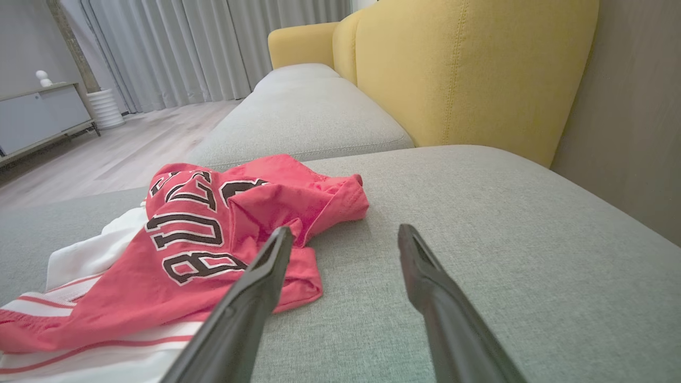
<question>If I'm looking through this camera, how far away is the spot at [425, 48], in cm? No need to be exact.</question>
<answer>55</answer>
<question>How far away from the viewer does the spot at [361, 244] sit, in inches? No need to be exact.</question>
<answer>9</answer>
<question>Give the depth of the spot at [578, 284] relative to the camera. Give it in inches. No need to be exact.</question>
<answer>7</answer>
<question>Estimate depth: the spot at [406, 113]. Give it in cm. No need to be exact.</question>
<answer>69</answer>
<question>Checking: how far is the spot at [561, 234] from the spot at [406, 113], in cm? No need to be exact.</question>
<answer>54</answer>
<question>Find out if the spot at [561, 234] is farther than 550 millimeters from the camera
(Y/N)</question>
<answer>N</answer>
